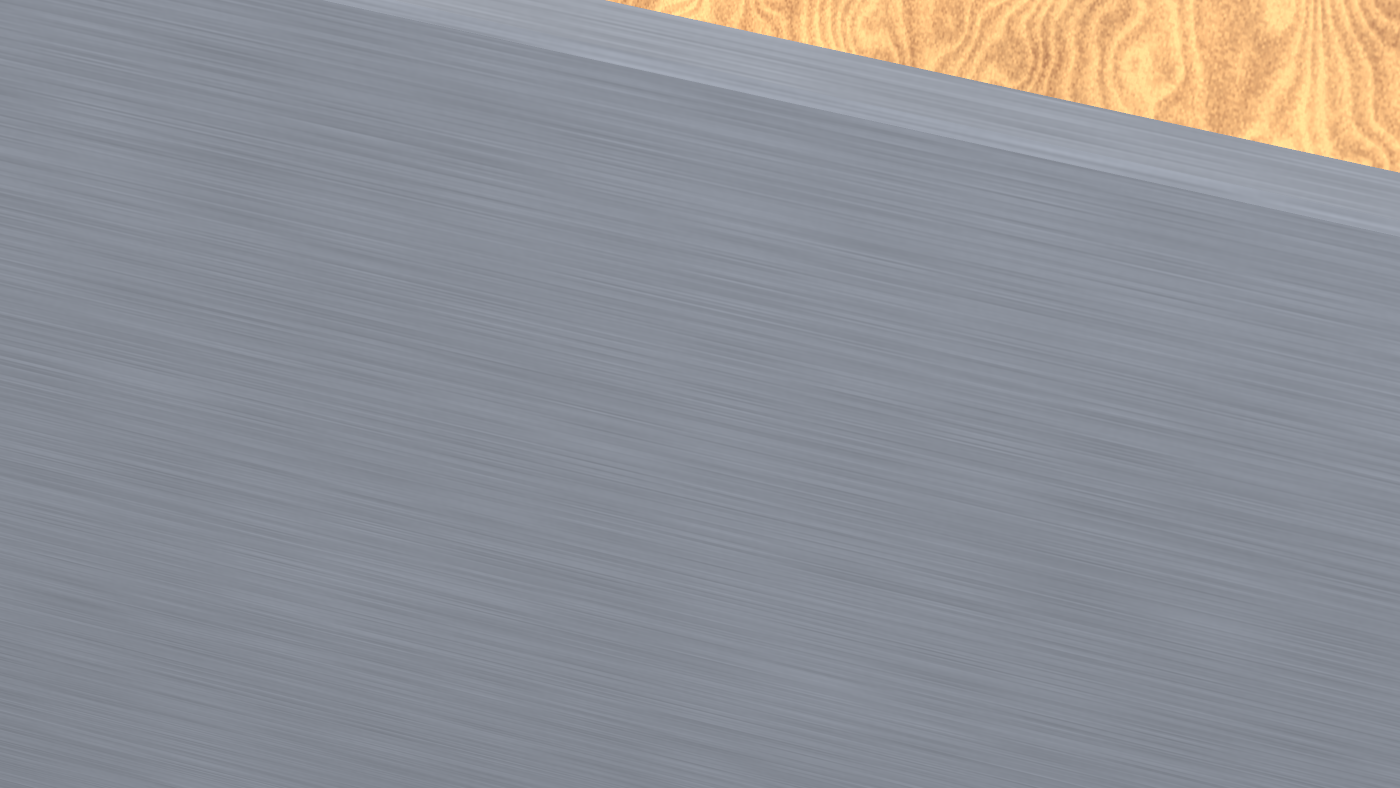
In the actual world, pixel <287, 379> is how far from pixel <1361, 665>?
A: 0.435 m B: 0.184 m C: 0.283 m D: 0.119 m

D

What's the depth to pixel <514, 93>?
A: 0.146 m B: 0.592 m C: 0.294 m D: 0.073 m

C

Q: distance between pixel <514, 93> and pixel <688, 535>?
A: 0.151 m B: 0.066 m C: 0.229 m D: 0.100 m

B

Guess how far pixel <368, 457> is from the lens.
A: 0.344 m B: 0.638 m

A

How far does the camera sit from pixel <1342, 648>?
A: 0.326 m B: 0.483 m C: 0.148 m D: 0.220 m

A

What depth would a depth sensor at the camera report for pixel <1361, 665>?
A: 0.107 m B: 0.061 m C: 0.327 m D: 0.187 m

C

Find the depth of pixel <287, 379>.
A: 0.076 m B: 0.160 m C: 0.337 m D: 0.036 m

C

How far is pixel <318, 712> to pixel <368, 457>?
A: 0.406 m B: 0.108 m C: 0.056 m D: 0.209 m

C

